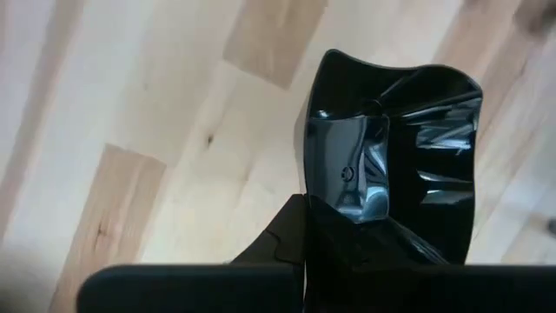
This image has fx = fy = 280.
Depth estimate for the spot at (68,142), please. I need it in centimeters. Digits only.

16.2

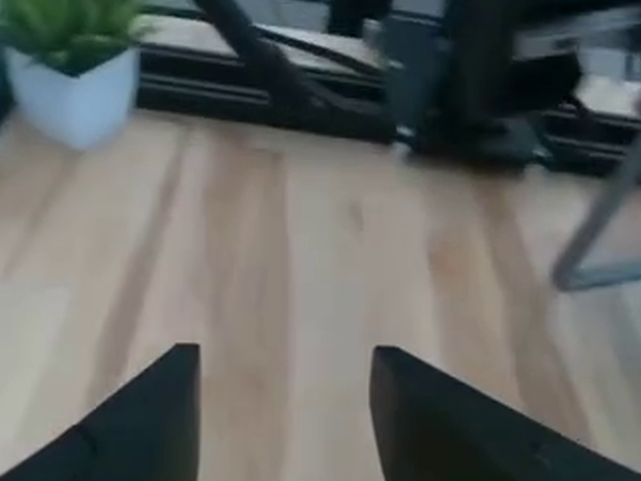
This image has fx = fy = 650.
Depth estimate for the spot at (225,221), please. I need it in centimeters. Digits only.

44.2

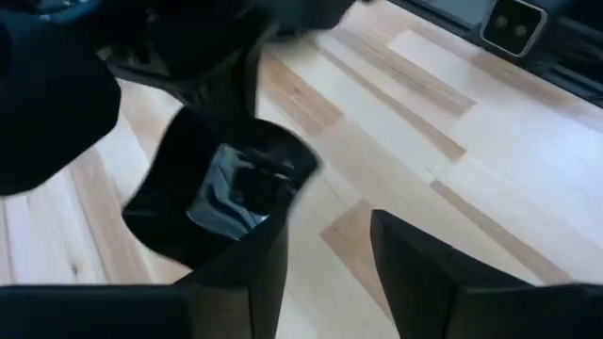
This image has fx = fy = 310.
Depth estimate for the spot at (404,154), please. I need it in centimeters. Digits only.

25.4

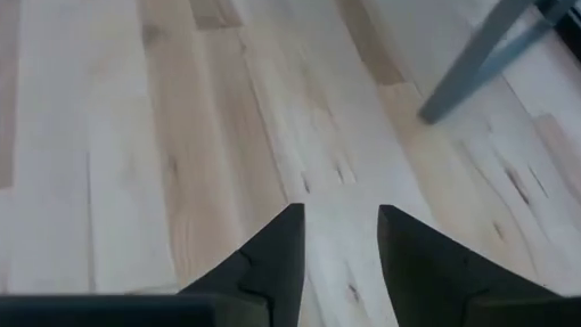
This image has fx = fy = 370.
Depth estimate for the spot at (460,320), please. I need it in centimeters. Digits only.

6.0

